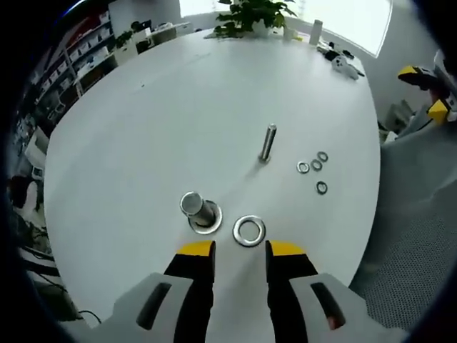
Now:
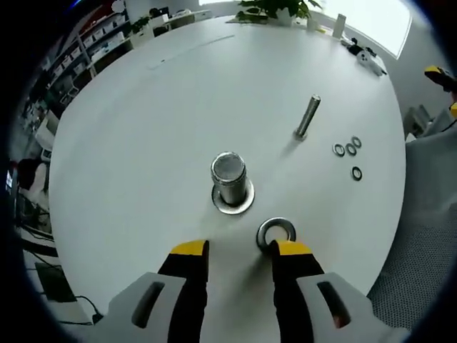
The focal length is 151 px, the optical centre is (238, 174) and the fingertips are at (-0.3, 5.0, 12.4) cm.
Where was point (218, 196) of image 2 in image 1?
[193, 221]
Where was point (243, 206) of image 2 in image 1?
[214, 226]
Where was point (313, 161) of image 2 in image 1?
[276, 181]
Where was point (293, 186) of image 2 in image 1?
[258, 206]
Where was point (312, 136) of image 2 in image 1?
[275, 158]
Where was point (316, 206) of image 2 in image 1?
[281, 222]
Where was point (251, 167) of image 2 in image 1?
[217, 193]
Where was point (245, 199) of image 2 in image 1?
[215, 220]
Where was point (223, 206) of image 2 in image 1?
[198, 228]
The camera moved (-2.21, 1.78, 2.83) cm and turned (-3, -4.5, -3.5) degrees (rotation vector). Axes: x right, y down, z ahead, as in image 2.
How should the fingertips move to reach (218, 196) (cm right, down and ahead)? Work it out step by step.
In image 1: (193, 221)
Lens distortion: too large to triangulate
Depth by eye ≈ 13.4 cm
Right of the camera = (x - centre x) * depth / focal length = (218 - 238) * 13.4 / 151 = -1.8 cm
Down from the camera = (y - centre y) * depth / focal length = (196 - 174) * 13.4 / 151 = 2.0 cm
From the fingertips = (right, down, depth) - fingertips = (-1.8, 2.0, 13.4) - (-0.3, 5.0, 12.4) = (-1.5, -3.0, 1.0) cm
Would the fingertips close on that exact spot? no
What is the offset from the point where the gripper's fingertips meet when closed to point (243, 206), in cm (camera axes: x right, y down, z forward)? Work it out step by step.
In image 1: (214, 226)
Lens distortion: too large to triangulate
Depth by eye ≈ 13.3 cm
Right of the camera = (x - centre x) * depth / focal length = (243 - 238) * 13.3 / 151 = 0.4 cm
Down from the camera = (y - centre y) * depth / focal length = (206 - 174) * 13.3 / 151 = 2.8 cm
From the fingertips = (right, down, depth) - fingertips = (0.4, 2.8, 13.3) - (-0.3, 5.0, 12.4) = (0.7, -2.2, 0.9) cm
Would the fingertips close on that exact spot? no
